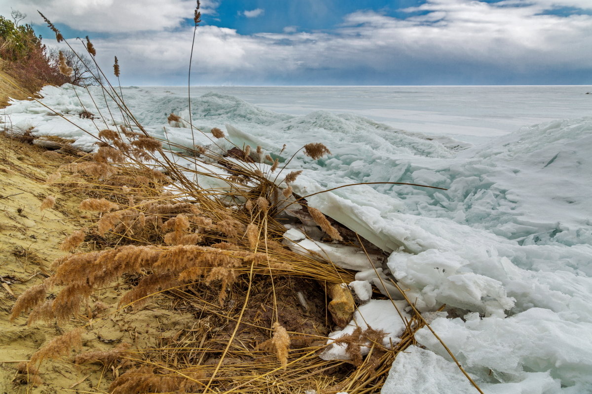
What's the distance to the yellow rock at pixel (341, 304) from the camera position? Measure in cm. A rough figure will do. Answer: 187 cm from the camera.
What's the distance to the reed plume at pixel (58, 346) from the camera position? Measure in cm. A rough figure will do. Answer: 115 cm from the camera.
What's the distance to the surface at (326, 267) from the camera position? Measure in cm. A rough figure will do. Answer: 211 cm from the camera.
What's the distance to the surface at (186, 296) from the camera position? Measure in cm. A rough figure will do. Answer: 194 cm from the camera.
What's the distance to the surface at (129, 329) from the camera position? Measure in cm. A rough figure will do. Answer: 166 cm from the camera.
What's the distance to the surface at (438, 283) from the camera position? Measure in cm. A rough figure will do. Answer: 176 cm from the camera.
